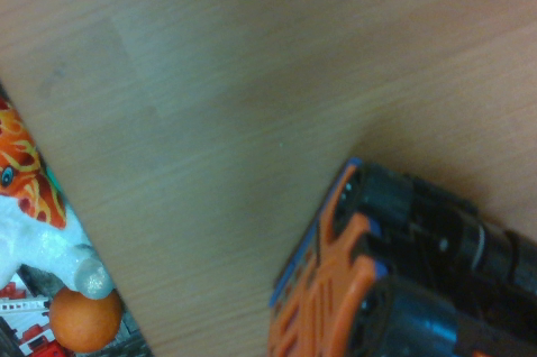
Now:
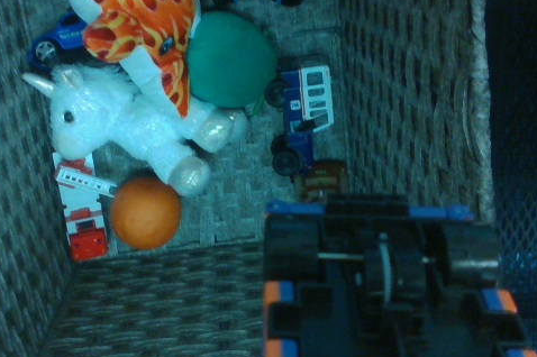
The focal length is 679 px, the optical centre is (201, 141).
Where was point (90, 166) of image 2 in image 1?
[22, 289]
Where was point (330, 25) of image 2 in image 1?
hidden
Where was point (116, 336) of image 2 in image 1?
out of view
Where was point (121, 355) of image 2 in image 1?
out of view
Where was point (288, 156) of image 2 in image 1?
hidden
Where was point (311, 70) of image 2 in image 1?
hidden
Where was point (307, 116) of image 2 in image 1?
hidden
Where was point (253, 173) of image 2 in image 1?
hidden
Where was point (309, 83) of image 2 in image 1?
hidden
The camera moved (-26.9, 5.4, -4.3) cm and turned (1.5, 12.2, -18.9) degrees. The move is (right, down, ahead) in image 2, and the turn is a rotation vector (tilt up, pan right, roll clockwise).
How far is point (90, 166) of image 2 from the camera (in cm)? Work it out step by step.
Same point in image 1: (22, 289)
Lens distortion: small
With the camera's turn undone = (22, 289) rotated by (-1.5, -12.2, 18.9) degrees = (-190, 224)
Parallax in x = -190 - 90 = -280 px
Pixels from centre = -190 - 201 = -391 px
Depth = (focal length * move right - pixels from centre * move ahead) / parallax = (679 * (-26.9) - (-391) * (-4.3)) / (-280) = (-18265.1 - 1681.3) / (-280) = -19946.4 / (-280) = 71.2 cm
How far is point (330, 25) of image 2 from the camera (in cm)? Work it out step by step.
Same point in image 1: hidden, so can't triangulate
Depth by eye ≈ 67.3 cm
